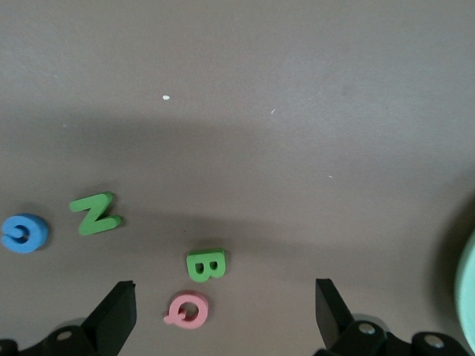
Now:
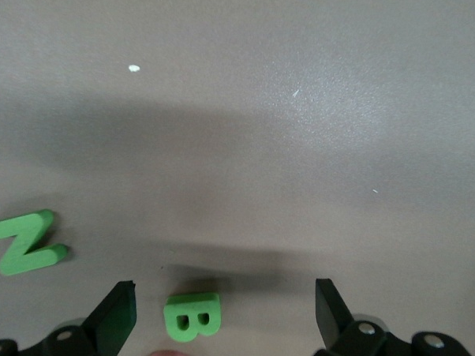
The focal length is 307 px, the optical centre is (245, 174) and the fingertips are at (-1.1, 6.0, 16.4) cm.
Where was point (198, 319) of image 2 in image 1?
[210, 265]
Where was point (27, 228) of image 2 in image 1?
[97, 203]
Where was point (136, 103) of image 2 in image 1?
[167, 120]
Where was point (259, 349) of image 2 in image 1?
[253, 289]
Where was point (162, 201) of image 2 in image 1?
[185, 186]
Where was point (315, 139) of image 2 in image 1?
[287, 141]
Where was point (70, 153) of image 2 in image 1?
[124, 154]
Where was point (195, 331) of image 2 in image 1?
[208, 274]
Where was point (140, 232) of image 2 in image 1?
[170, 206]
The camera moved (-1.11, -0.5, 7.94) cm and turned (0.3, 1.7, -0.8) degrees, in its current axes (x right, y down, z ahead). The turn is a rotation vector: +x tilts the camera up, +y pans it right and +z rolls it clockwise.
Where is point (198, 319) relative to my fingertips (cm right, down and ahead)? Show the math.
Same point in image 1: (210, 265)
Lens distortion: small
Corrected for the turn = (210, 265) rotated by (-0.3, -1.7, 0.8) degrees = (199, 267)
Shift in y = 267 - 319 = -52 px
Pixels from centre = 267 - 174 = 93 px
Depth = (focal length · move down - pixels from centre · move ahead) / shift = (307 · (-0.5) - 93 · 7.94) / (-52) = (-153.5 - 738.42) / (-52) = -891.92 / (-52) = 17.2 cm
Right of the camera = (x - centre x) · depth / focal length = (198 - 245) · 17.2 / 307 = -2.6 cm
Down from the camera = (y - centre y) · depth / focal length = (319 - 174) · 17.2 / 307 = 8.1 cm
From the fingertips = (right, down, depth) - fingertips = (-2.6, 8.1, 17.2) - (-1.1, 6.0, 16.4) = (-1.5, 2.1, 0.8) cm
Would the fingertips close on that exact spot? no
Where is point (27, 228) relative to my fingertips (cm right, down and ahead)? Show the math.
Same point in image 1: (97, 203)
Lens distortion: small
Corrected for the turn = (97, 203) rotated by (-0.3, -1.7, 0.8) degrees = (85, 203)
Shift in x = 85 - 27 = 58 px
Pixels from centre = 85 - 245 = -160 px
Depth = (focal length · move right - pixels from centre · move ahead) / shift = (307 · (-1.11) - (-160) · 7.94) / 58 = (-340.77 - (-1270.4)) / 58 = 929.63 / 58 = 16.0 cm
Right of the camera ≈ -11.6 cm
Down from the camera ≈ 2.9 cm
From the fingertips = (right, down, depth) - fingertips = (-11.6, 2.9, 16.0) - (-1.1, 6.0, 16.4) = (-10.5, -3.1, -0.4) cm
Would the fingertips close on that exact spot? no
